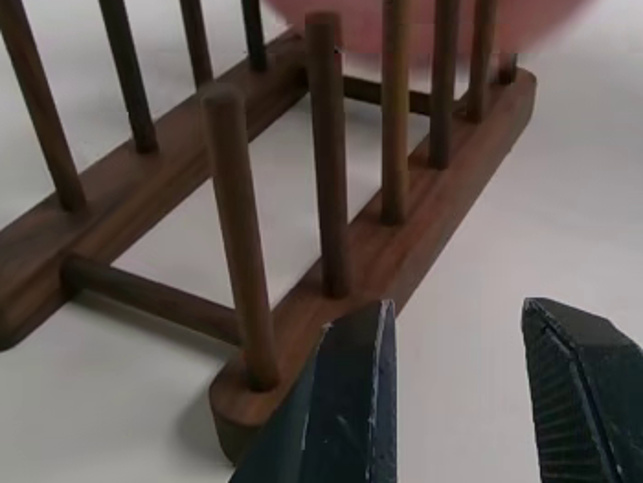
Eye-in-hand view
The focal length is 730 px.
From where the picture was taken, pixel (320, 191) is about 186 mm away.
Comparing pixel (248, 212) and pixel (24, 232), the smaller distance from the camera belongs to pixel (248, 212).
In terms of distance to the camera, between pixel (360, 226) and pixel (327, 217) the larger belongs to pixel (360, 226).
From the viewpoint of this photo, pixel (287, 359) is 186 mm away.
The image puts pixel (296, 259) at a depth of 245 mm.
